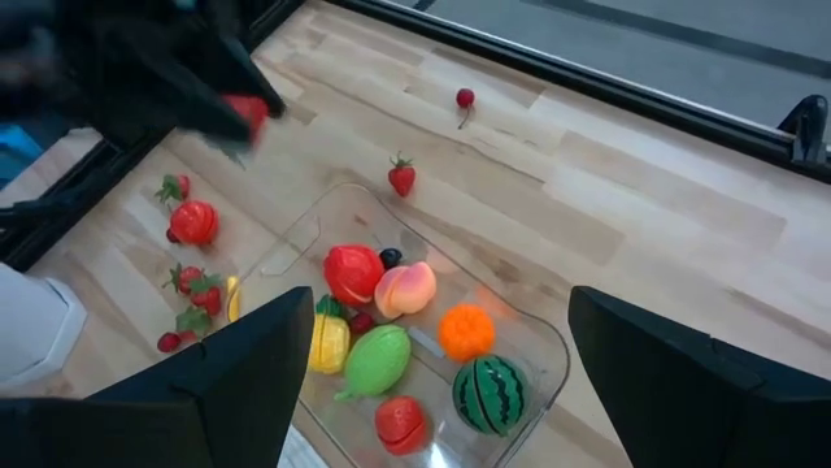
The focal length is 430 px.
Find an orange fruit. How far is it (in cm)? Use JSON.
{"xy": [464, 330], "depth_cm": 37.2}
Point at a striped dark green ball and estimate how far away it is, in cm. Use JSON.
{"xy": [490, 393], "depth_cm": 32.6}
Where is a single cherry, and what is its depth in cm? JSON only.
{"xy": [464, 99], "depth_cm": 52.2}
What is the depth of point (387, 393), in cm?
40.1
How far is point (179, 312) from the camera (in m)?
0.493
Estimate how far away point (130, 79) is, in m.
0.208
